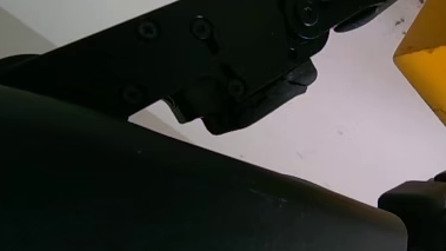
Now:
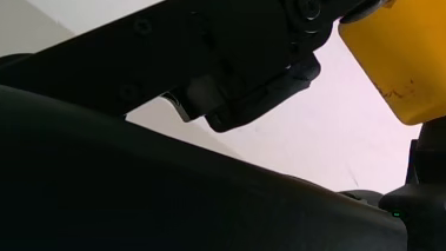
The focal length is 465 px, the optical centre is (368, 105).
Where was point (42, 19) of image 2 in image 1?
hidden
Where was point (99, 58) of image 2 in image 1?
on the gripper
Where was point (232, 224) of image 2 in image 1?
on the gripper
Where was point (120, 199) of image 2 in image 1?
on the gripper
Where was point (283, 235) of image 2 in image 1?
on the gripper
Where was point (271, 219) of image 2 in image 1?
on the gripper
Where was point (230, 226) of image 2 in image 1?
on the gripper
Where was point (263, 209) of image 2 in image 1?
on the gripper
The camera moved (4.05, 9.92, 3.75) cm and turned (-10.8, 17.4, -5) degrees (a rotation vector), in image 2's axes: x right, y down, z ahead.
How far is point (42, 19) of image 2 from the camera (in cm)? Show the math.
In image 1: hidden, so can't triangulate
Estimated depth ≈ 56.1 cm
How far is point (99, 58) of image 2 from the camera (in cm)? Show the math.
In image 1: it moves with the camera, so can't triangulate
Estimated depth ≈ 7.2 cm
